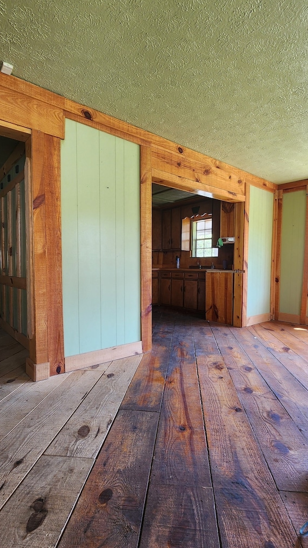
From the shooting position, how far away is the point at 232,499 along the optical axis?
973mm

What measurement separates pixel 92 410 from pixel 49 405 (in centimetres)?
31

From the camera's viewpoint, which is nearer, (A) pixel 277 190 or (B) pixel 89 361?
(B) pixel 89 361

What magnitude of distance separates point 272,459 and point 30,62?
277 cm

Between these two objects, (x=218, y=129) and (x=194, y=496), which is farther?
(x=218, y=129)

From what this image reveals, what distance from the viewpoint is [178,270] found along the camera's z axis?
19.4ft

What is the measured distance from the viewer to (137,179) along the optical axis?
2714 millimetres

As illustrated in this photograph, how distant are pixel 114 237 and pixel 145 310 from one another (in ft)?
2.80

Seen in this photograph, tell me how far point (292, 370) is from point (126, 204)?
7.37 feet

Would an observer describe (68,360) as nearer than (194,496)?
No

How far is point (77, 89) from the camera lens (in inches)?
80.7

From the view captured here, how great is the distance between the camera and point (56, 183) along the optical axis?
2159 millimetres

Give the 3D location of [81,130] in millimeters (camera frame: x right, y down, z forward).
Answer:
(-643, -1266, 2301)

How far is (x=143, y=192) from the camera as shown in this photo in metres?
2.76

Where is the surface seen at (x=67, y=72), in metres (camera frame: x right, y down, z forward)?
(-0.61, -1.43, 1.86)

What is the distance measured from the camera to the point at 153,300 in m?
6.49

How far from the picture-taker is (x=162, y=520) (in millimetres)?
878

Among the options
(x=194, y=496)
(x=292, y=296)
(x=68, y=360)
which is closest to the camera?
(x=194, y=496)

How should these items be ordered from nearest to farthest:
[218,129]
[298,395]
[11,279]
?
[298,395] < [218,129] < [11,279]

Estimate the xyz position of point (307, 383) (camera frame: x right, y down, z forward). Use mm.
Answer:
(1249, 892, 2037)

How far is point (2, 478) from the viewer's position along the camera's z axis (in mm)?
1066

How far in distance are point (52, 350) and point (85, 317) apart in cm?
39

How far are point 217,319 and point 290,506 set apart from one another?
3538mm
